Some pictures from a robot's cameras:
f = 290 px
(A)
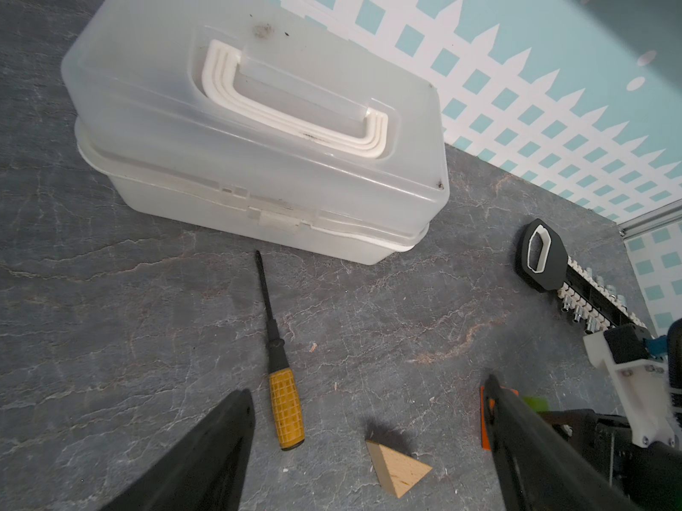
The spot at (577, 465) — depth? 6.0 centimetres
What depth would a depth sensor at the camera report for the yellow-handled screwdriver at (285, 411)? 23.3 centimetres
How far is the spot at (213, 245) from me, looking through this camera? 27.8 centimetres
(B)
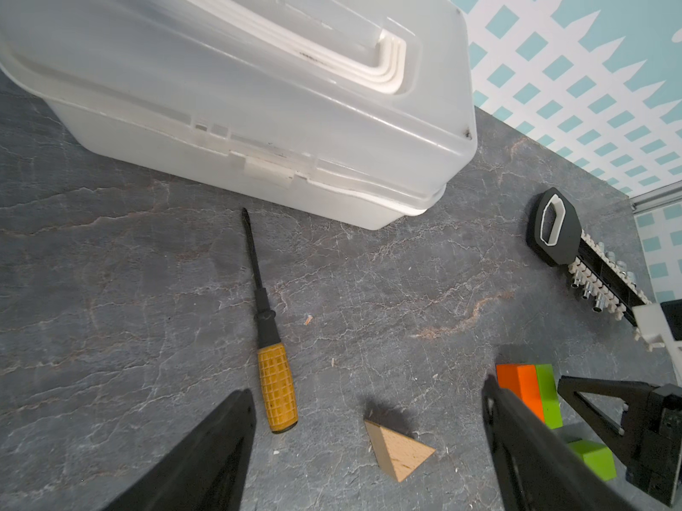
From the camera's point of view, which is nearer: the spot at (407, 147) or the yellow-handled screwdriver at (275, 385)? the spot at (407, 147)
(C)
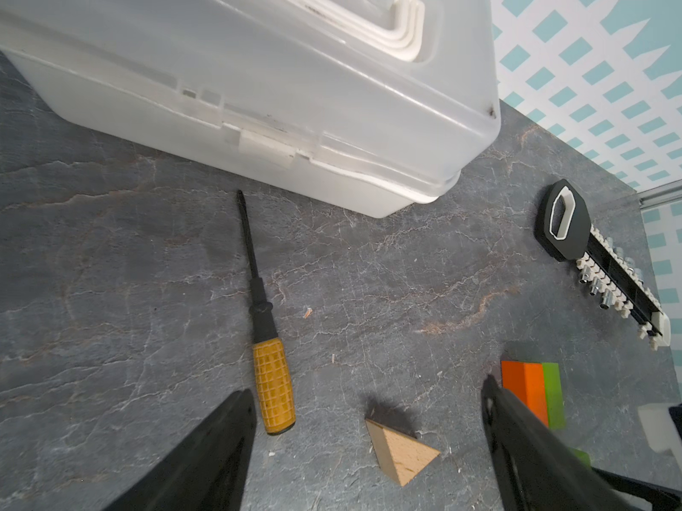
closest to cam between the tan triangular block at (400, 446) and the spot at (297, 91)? the spot at (297, 91)
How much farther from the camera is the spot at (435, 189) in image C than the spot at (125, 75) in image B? 5.4 centimetres
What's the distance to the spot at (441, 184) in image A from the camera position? 21.9 centimetres
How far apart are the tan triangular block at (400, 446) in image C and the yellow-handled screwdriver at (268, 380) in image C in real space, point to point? 10.6 centimetres
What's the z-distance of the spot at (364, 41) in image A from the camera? 38.4 centimetres
